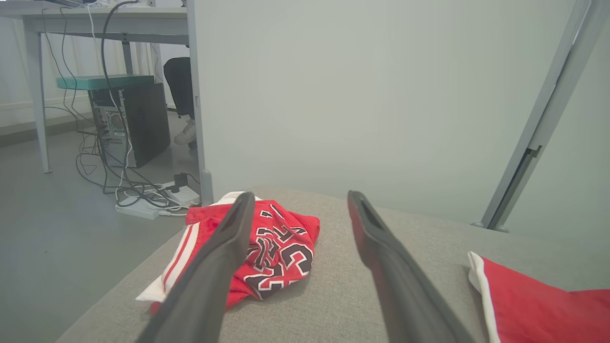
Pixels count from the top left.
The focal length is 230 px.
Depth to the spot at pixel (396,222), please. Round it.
Its depth is about 44 centimetres.

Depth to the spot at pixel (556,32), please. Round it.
Its depth is about 50 centimetres.

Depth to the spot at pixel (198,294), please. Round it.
Its depth is about 6 centimetres.

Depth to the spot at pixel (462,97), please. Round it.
Its depth is about 61 centimetres.

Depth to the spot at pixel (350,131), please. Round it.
Its depth is about 71 centimetres.

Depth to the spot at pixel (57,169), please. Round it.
Its depth is about 133 centimetres.

